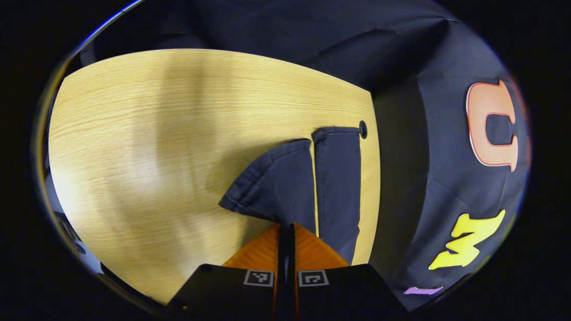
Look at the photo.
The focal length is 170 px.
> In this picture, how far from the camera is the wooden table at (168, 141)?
Around 14.1 centimetres.
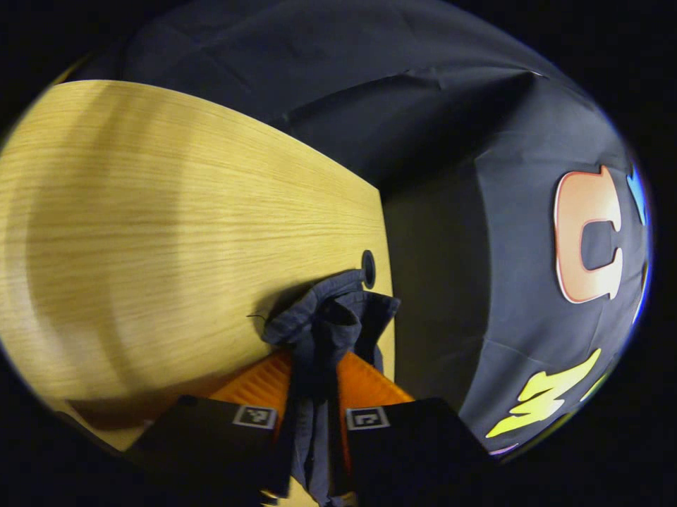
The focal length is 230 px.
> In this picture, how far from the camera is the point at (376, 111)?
Around 34.9 centimetres.
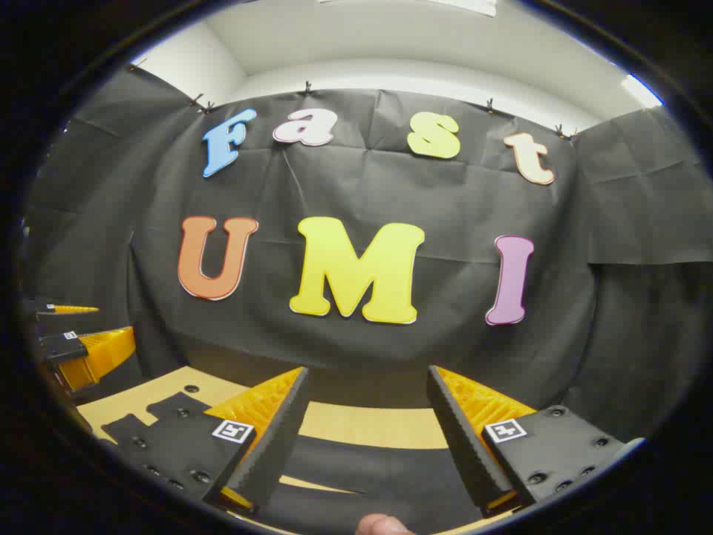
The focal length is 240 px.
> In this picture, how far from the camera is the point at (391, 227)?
Around 64.3 centimetres.
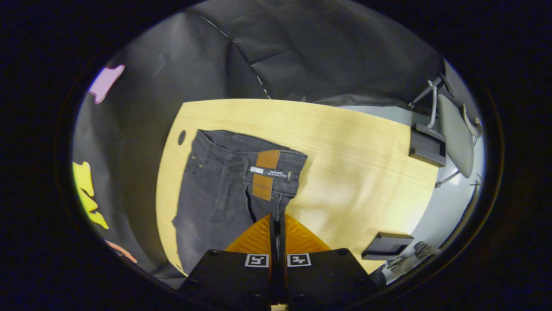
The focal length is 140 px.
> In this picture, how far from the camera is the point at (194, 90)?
Around 43.3 centimetres.
